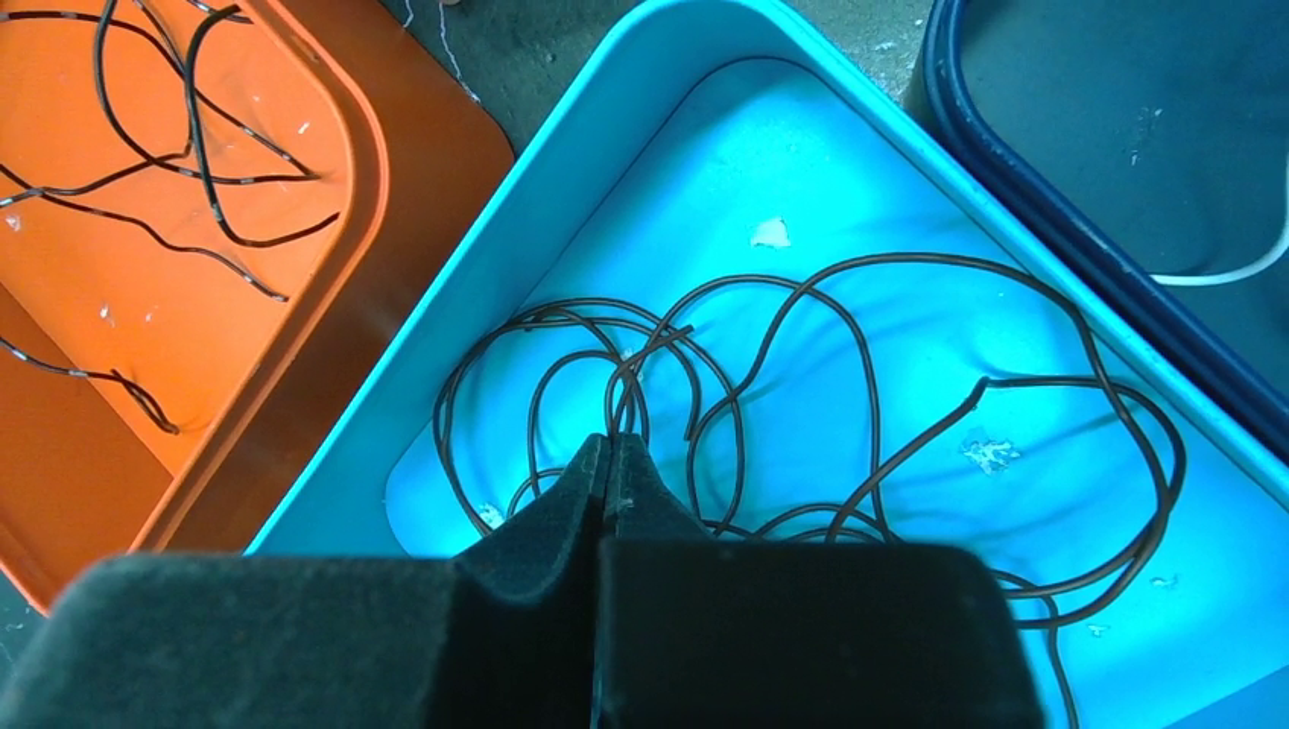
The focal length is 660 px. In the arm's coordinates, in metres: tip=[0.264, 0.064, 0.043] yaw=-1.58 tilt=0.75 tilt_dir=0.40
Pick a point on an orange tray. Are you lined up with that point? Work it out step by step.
Orange tray: at (154, 315)
Going straight down, the gripper lands at: (651, 417)
Error right in the picture ≈ -0.180 m
Error up in the picture ≈ 0.021 m
Picture right, in the arm's axes = (cos(yaw), sin(yaw)) = (cos(-1.58), sin(-1.58)) = (-0.009, -1.000)
Picture up, in the arm's axes = (-sin(yaw), cos(yaw)) = (1.000, -0.009)
Move = error right × picture right + error up × picture up = -0.180 × (-0.009, -1.000) + 0.021 × (1.000, -0.009) = (0.023, 0.180) m
Target = tip + move = (0.264, 0.064) + (0.023, 0.180) = (0.287, 0.244) m
Distance to move = √(0.023² + 0.180²) = 0.181 m
Lined up (within 0.02 m)? 0.181 ≥ 0.02, so no
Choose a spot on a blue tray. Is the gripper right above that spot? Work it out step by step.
Blue tray: at (722, 132)
Going straight down, the gripper lands at: (651, 417)
Error right in the picture ≈ 0.018 m
Error up in the picture ≈ 0.071 m
Picture right, in the arm's axes = (cos(yaw), sin(yaw)) = (cos(-1.58), sin(-1.58)) = (-0.009, -1.000)
Picture up, in the arm's axes = (-sin(yaw), cos(yaw)) = (1.000, -0.009)
Move = error right × picture right + error up × picture up = 0.018 × (-0.009, -1.000) + 0.071 × (1.000, -0.009) = (0.071, -0.019) m
Target = tip + move = (0.264, 0.064) + (0.071, -0.019) = (0.335, 0.045) m
Distance to move = √(0.071² + (-0.019)²) = 0.073 m
Lined up (within 0.02 m)? 0.073 ≥ 0.02, so no
